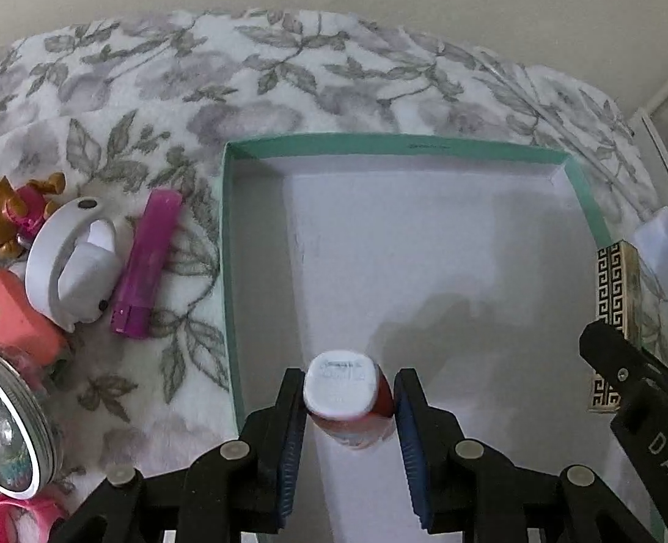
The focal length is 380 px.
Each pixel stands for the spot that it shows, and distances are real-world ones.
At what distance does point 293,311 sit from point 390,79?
0.20 metres

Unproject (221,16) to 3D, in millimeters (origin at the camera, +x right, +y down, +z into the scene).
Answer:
(-102, -227, 268)

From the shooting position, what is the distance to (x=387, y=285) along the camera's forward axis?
0.19 m

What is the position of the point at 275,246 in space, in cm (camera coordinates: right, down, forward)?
(-3.0, -1.3, 19.0)

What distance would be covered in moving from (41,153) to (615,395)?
355 millimetres

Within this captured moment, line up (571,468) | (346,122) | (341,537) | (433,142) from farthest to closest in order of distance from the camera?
(346,122), (433,142), (341,537), (571,468)

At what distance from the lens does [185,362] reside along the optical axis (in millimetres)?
164

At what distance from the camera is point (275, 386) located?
0.16 m

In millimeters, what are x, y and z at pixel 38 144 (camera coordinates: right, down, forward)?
(-209, -91, 192)

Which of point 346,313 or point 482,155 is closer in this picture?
point 346,313

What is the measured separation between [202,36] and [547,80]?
1.106 feet

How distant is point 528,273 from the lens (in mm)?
208

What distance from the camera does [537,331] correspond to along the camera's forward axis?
0.636ft

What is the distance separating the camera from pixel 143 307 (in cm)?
16.2

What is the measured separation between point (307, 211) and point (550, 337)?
0.16 metres

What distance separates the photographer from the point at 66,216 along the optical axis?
0.14 metres

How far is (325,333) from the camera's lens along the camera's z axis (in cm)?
17.6

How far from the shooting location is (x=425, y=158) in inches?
8.39

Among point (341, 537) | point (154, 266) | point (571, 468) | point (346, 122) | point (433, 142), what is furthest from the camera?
point (346, 122)

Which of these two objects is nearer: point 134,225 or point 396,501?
point 396,501

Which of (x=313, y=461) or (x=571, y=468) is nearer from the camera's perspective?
(x=571, y=468)

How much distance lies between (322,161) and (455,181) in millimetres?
85

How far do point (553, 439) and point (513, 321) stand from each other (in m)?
0.07
